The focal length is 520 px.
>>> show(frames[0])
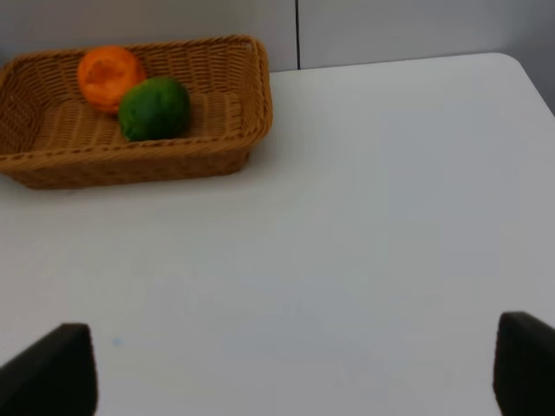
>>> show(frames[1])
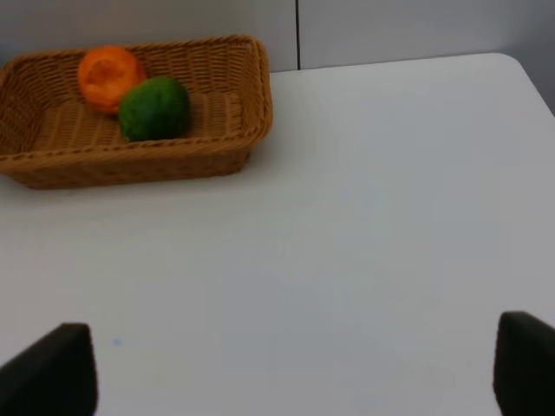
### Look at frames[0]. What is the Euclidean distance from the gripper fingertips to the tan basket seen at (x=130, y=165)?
41.8 cm

